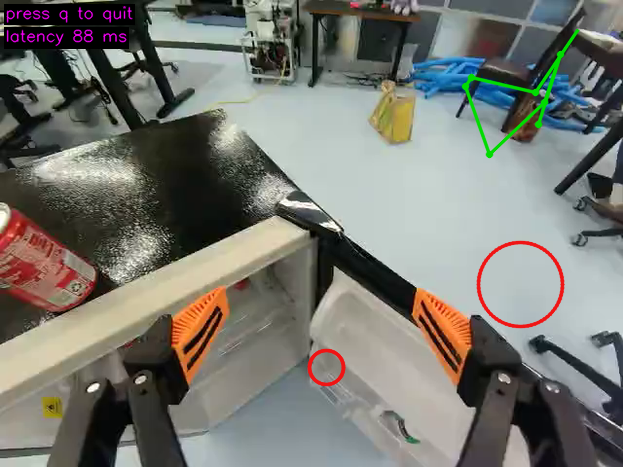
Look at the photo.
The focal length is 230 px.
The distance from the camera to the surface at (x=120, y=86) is 1.6m.
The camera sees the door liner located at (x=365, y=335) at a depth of 0.4m.
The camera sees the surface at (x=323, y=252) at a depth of 0.3m.
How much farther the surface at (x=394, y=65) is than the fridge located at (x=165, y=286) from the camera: 2.2m.
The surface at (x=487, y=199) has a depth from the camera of 1.6m.
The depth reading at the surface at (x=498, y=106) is 2.5m.
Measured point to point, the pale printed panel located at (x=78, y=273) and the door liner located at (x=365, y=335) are 0.4m apart.
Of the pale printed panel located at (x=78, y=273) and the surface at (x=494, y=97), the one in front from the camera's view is the pale printed panel located at (x=78, y=273).
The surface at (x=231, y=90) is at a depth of 2.4m.
